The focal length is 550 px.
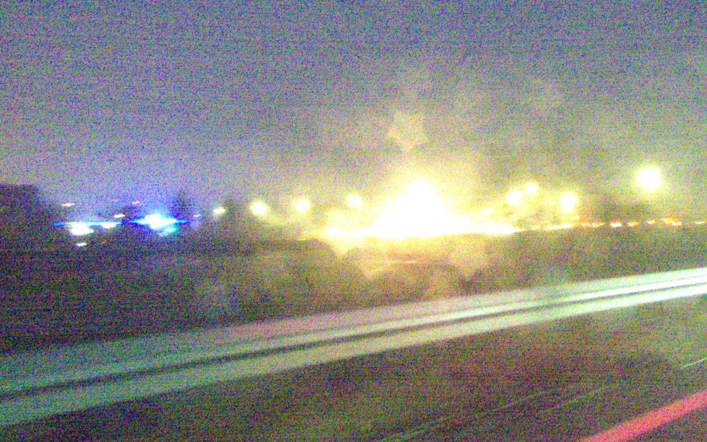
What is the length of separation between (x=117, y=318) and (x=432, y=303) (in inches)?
819

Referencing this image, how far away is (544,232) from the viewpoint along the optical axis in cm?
7708

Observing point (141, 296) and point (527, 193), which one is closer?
point (141, 296)

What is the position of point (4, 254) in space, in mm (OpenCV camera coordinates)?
(-43072, 3893, 72260)

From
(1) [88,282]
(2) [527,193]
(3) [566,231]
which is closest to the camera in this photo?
(1) [88,282]

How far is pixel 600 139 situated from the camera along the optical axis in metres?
72.6

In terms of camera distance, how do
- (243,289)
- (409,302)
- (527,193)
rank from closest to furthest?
(409,302) → (243,289) → (527,193)

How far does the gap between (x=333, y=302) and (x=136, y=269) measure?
38885 millimetres

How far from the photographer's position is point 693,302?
8.34 meters

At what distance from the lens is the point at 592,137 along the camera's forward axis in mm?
72094

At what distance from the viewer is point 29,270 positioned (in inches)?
2816

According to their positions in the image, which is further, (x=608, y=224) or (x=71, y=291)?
(x=71, y=291)

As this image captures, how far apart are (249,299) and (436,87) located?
42476mm

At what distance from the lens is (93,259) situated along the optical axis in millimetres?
75001

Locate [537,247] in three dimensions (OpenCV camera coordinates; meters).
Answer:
(25.37, 3.52, 74.26)

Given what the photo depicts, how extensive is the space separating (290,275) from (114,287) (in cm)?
1786

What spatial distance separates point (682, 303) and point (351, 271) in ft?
184

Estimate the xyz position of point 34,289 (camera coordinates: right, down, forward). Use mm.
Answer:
(-27504, 5685, 50400)

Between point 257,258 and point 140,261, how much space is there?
48.8 ft

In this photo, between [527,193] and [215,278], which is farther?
[527,193]

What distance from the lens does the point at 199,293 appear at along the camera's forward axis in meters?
47.9

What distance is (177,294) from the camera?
47113mm

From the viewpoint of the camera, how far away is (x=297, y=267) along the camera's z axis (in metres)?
69.8
